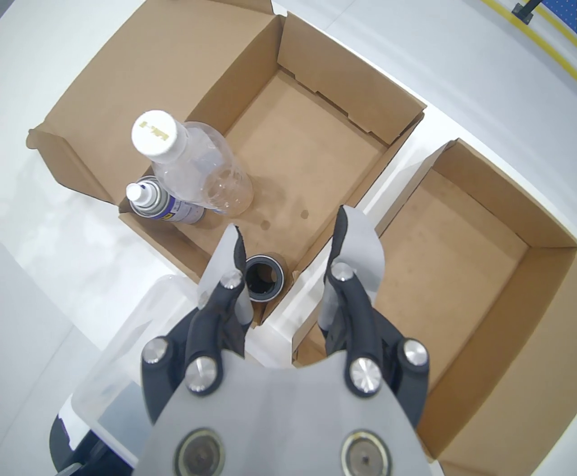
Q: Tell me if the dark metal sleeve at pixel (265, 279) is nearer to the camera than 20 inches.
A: Yes
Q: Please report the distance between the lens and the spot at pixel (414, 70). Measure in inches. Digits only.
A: 44.3
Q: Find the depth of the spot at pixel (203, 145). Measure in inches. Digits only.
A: 6.3
